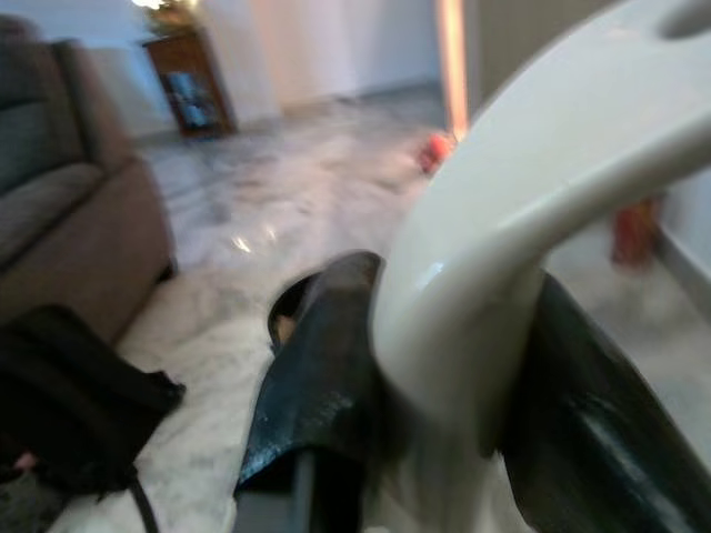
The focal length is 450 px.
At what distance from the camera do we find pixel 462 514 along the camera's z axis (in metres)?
0.08

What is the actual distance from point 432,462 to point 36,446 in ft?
3.63

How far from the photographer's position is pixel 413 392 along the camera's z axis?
59 mm

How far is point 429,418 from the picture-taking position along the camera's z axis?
0.06m

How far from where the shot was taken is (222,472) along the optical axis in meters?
0.96

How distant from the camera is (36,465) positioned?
90.6 cm

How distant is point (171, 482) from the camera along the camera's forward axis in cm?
96.1

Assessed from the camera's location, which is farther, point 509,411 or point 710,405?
point 710,405

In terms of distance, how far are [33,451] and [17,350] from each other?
0.668ft

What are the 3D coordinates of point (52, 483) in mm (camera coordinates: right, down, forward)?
(-621, 461, 930)

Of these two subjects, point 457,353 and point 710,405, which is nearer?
point 457,353

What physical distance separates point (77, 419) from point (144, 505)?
22.9 cm

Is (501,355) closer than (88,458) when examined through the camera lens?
Yes

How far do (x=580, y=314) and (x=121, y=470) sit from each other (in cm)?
115.3

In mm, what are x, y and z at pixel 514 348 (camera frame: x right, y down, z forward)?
(21, 11, 59)

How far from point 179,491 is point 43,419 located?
30.8 centimetres

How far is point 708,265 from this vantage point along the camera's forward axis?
997 millimetres

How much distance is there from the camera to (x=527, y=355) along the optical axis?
61 mm

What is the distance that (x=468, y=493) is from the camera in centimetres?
7.7

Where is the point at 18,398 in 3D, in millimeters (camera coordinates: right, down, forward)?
(-659, 271, 886)

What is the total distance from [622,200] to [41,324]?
3.744 feet
